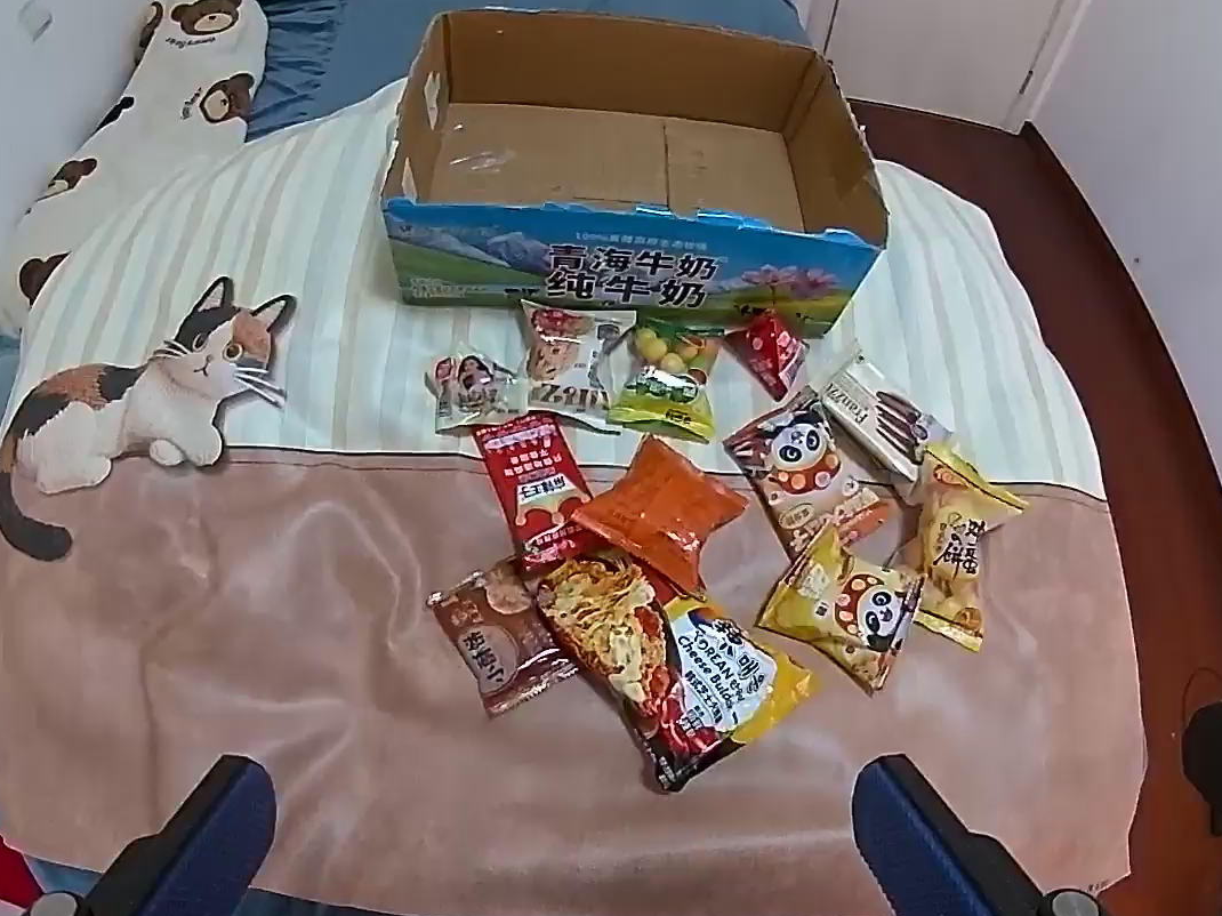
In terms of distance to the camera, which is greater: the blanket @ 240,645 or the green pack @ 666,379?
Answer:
the green pack
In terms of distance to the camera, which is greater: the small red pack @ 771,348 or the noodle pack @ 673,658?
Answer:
the small red pack
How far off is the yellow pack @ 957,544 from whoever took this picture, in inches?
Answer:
15.7 in
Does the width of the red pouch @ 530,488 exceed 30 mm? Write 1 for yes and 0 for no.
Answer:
1
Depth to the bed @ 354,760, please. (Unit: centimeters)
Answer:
37.6 cm
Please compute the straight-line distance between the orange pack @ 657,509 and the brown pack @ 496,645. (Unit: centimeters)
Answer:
12.2 cm
